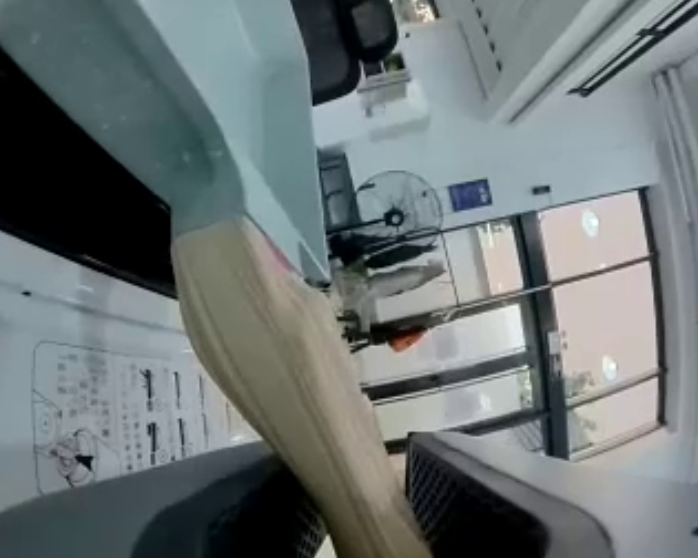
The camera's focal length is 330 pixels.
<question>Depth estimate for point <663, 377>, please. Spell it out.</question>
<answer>three hundred fifty-six centimetres</answer>
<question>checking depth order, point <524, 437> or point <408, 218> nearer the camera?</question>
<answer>point <408, 218></answer>
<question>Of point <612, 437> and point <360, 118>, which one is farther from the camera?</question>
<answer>point <612, 437></answer>
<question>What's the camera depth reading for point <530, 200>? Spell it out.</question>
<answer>three hundred thirty-eight centimetres</answer>
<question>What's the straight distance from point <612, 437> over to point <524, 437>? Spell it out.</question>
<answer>one hundred forty-six centimetres</answer>
